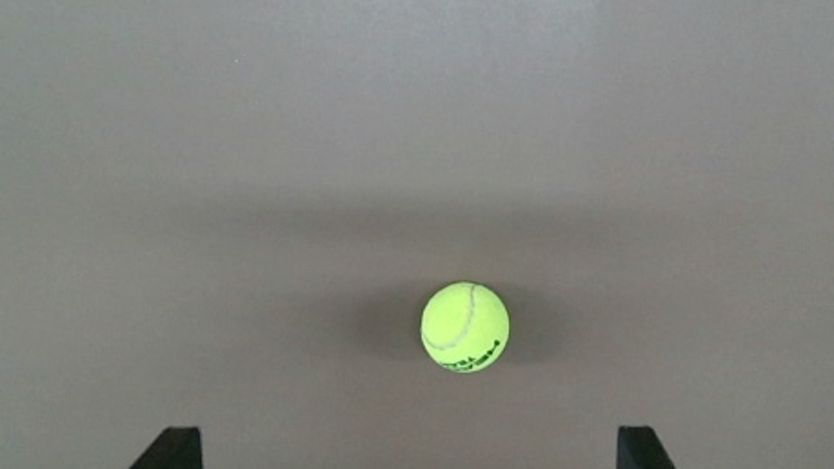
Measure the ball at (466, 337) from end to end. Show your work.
Physical span ≈ 7.0 cm
Edges: (466, 282), (466, 373)
Span in pixels = 373 - 282 = 91 px
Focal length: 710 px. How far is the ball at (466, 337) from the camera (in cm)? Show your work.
Distance from the camera = focal length · physical span / span in pixels = 710 · 7.0 / 91 = 54.6 cm
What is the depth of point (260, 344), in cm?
58.0
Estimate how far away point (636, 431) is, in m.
0.15
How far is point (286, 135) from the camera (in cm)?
55.2
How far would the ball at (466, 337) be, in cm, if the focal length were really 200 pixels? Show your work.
Distance from the camera = focal length · physical span / span in pixels = 200 · 7.0 / 91 = 15.4 cm
